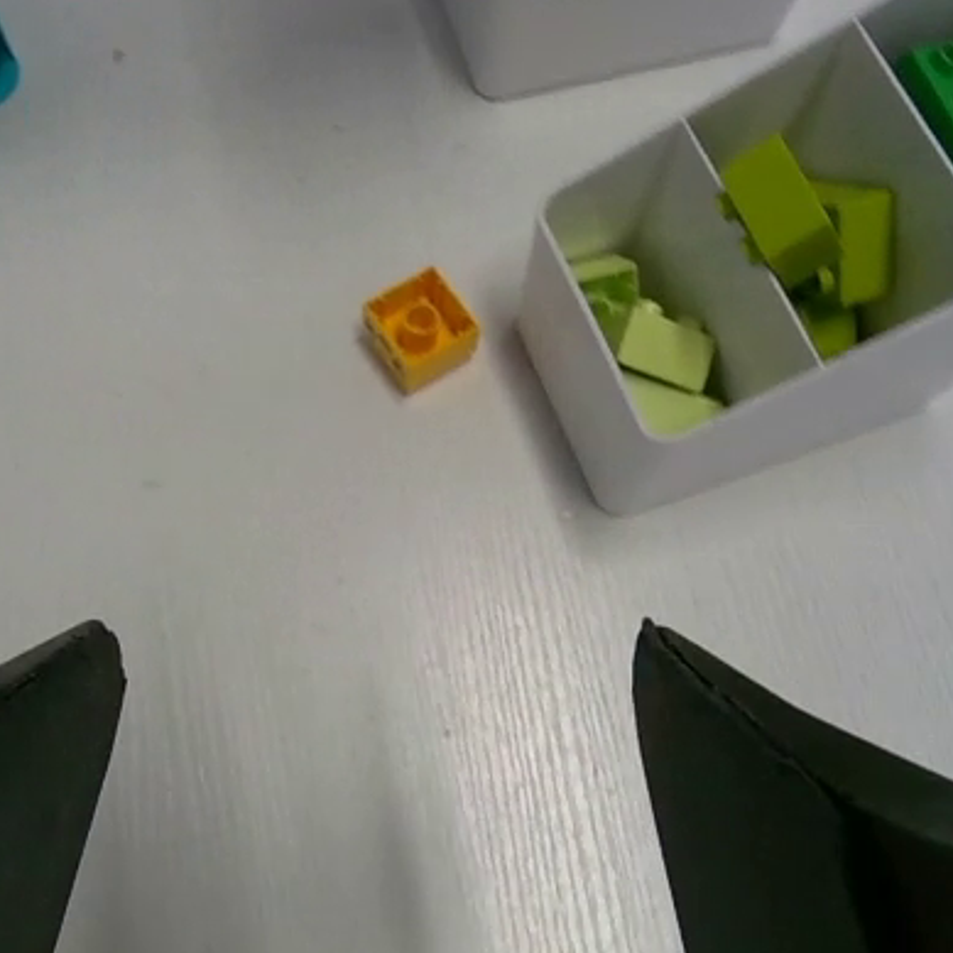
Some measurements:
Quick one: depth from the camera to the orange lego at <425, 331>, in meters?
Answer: approximately 0.350 m
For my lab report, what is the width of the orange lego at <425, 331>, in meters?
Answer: approximately 0.036 m
